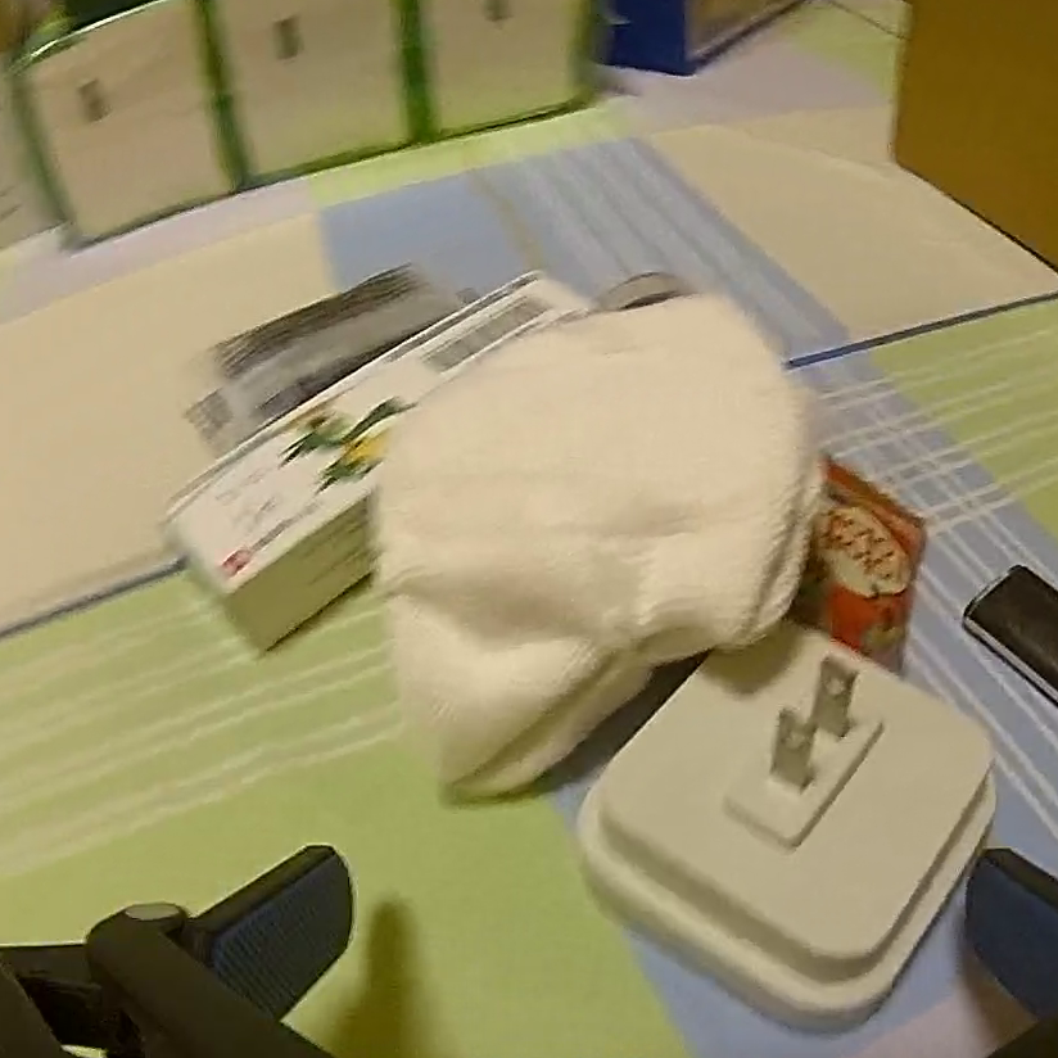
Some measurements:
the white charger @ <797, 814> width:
0.061 metres
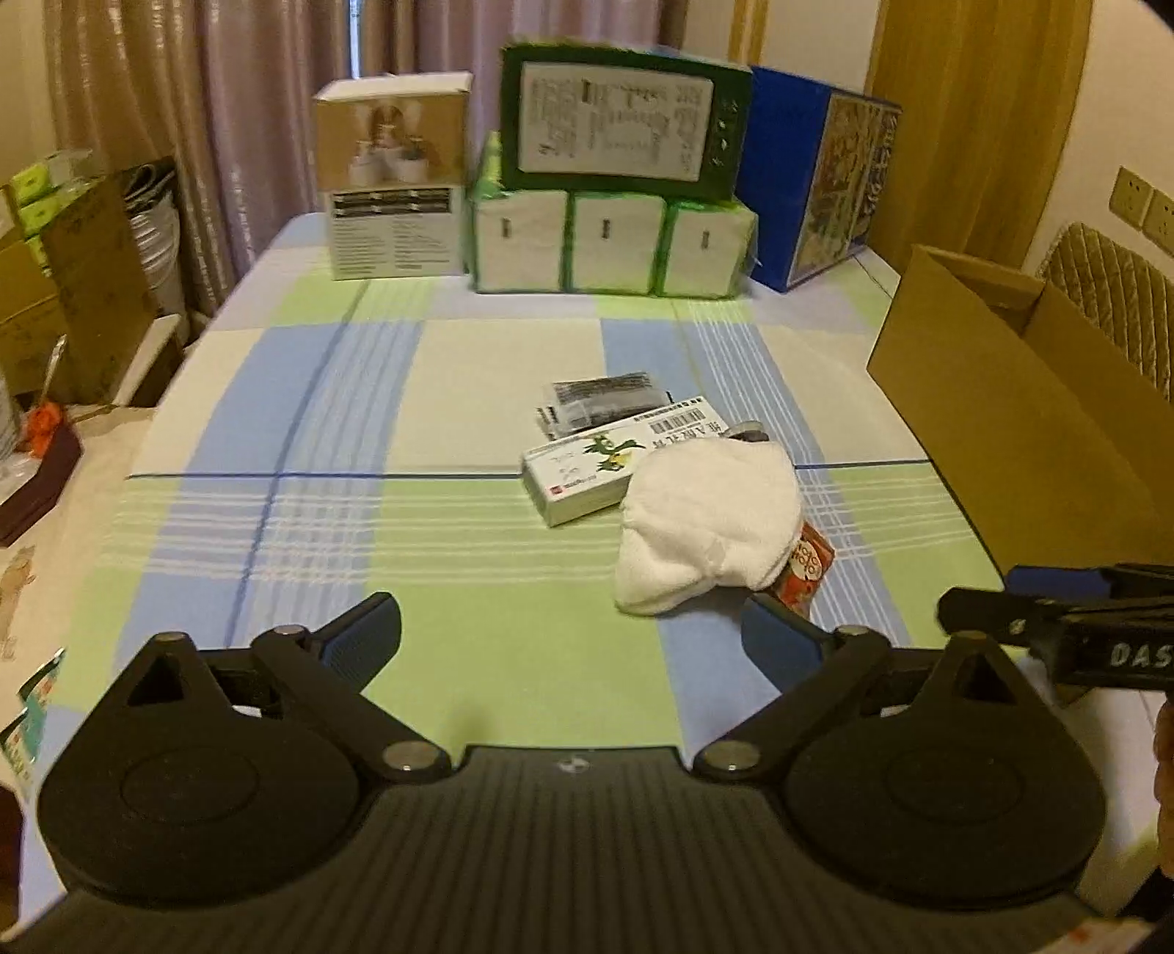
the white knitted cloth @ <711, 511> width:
0.089 metres
